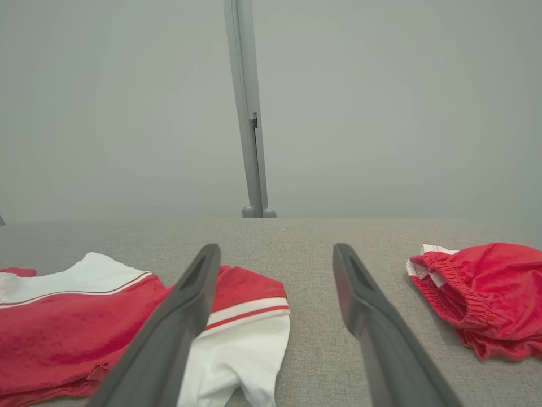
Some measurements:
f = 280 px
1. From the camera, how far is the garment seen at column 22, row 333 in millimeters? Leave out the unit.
222
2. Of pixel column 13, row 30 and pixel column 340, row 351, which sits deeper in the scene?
pixel column 13, row 30
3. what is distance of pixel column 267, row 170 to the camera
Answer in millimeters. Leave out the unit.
772
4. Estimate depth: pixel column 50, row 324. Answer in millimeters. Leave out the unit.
233
